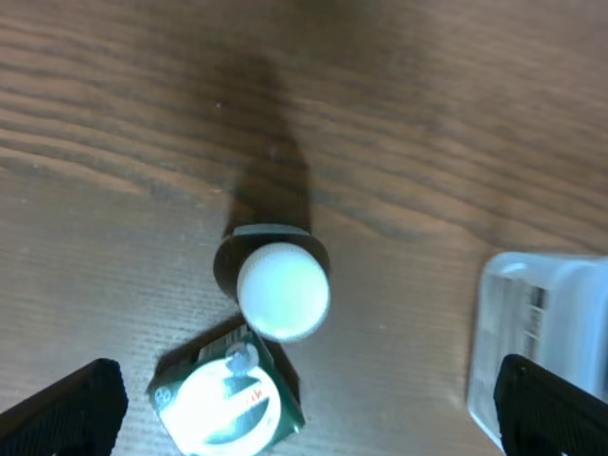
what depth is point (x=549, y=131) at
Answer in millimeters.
266 mm

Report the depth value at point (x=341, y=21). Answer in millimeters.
243 mm

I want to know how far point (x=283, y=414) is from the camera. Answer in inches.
9.0 in

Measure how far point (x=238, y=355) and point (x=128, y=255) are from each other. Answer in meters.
0.084 m

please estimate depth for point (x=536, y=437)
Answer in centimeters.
7.0 cm

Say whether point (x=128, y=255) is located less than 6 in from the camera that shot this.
no

